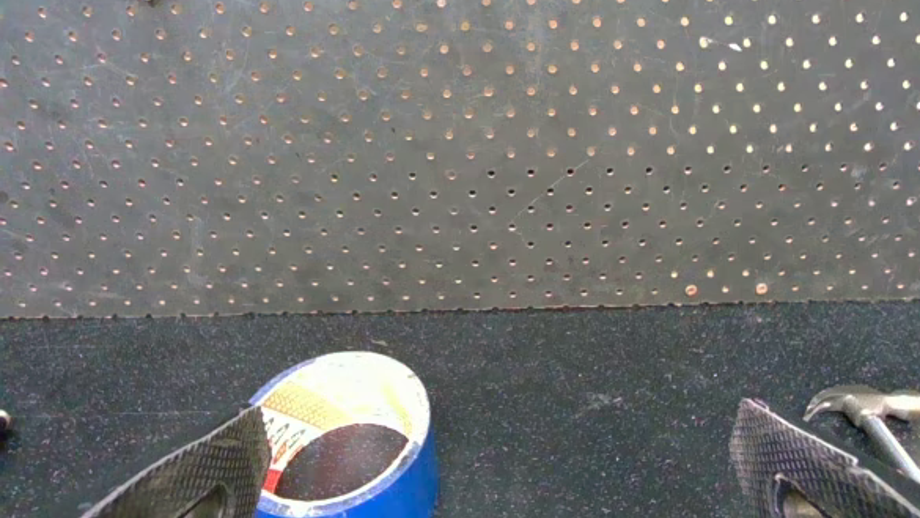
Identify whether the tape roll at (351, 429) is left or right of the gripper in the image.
Left
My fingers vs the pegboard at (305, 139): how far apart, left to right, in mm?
Left by 131 mm
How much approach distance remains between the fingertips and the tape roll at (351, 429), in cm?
13.5 cm
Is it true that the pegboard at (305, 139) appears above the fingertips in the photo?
Yes
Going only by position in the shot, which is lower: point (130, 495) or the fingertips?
Point (130, 495)
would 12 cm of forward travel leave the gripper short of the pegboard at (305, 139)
Yes
